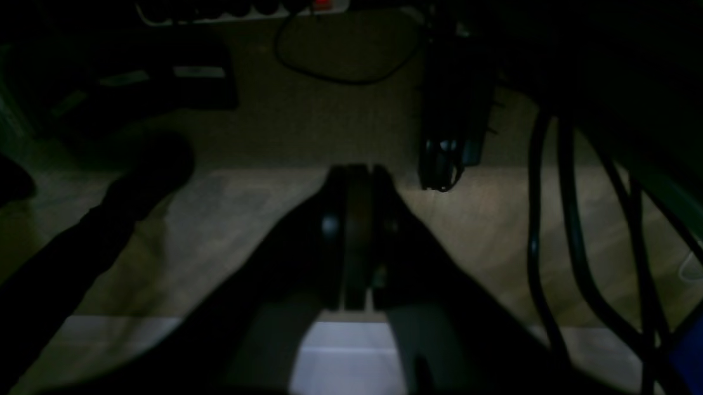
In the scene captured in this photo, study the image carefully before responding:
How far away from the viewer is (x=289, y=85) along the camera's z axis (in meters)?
0.69

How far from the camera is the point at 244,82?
69.1 centimetres

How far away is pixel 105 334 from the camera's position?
114.0 centimetres

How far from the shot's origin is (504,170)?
77.7 centimetres

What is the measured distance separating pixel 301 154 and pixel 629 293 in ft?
3.45

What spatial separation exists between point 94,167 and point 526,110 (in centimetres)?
98.2

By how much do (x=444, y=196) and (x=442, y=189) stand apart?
7.5 cm

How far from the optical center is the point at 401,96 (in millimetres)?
691

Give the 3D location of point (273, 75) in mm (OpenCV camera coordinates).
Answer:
(-152, -239, 680)

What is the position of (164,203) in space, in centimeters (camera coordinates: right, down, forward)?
(-48.1, 1.5, 88.4)

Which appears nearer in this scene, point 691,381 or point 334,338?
point 691,381

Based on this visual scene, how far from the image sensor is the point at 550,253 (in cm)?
96.3

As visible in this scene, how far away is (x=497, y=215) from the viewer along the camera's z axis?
852 mm

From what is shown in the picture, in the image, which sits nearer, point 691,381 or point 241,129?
point 691,381

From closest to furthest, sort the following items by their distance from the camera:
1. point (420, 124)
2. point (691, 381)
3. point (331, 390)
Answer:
point (691, 381) → point (420, 124) → point (331, 390)

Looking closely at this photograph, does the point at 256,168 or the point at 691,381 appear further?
the point at 256,168

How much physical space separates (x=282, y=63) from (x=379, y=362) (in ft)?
2.94

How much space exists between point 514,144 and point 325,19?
0.46 meters

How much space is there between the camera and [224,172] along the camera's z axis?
82.2 cm

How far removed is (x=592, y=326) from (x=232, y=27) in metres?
1.35

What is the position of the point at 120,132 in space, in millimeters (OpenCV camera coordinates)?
(-516, -144, 768)

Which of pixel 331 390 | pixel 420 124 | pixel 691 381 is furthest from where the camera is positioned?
pixel 331 390

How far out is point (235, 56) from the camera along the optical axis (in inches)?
25.96
